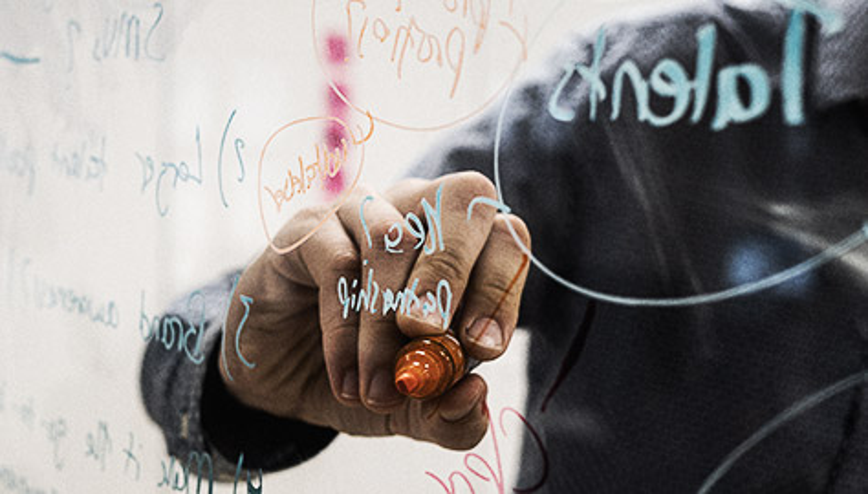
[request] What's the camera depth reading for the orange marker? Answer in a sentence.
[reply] The orange marker sits about 49.7 cm away.
